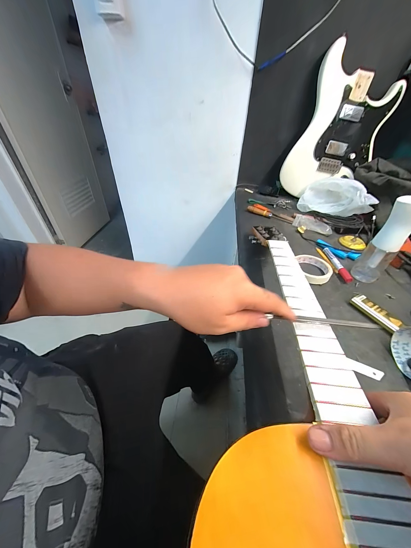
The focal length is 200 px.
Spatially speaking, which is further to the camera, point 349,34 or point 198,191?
point 198,191

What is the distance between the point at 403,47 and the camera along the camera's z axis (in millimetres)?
602

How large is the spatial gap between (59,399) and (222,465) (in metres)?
0.271

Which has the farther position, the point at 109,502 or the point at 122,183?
the point at 122,183

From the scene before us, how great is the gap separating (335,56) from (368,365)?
0.884m

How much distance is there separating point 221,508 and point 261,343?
0.237m

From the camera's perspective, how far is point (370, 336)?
37.4 cm

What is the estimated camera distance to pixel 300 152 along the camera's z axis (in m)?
0.772

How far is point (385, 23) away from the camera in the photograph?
55.9 cm

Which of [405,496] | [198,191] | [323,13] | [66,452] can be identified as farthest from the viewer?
[198,191]

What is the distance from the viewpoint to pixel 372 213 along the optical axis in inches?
26.26

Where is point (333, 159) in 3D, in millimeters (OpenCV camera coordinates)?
(477, -428, 743)

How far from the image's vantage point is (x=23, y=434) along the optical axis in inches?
8.24

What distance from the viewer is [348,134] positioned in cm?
69.5

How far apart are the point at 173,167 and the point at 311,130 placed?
3.306ft

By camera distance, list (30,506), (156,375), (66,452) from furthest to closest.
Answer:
1. (156,375)
2. (66,452)
3. (30,506)

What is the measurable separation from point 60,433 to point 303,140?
1029mm

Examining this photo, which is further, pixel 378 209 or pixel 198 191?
pixel 198 191

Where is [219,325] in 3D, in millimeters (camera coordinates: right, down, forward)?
(15, 54, 210)

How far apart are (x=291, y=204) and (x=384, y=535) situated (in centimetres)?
84.9

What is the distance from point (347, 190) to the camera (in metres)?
0.667

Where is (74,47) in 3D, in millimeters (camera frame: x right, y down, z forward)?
(-836, -1447, 1276)

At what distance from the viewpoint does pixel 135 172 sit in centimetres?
157.8
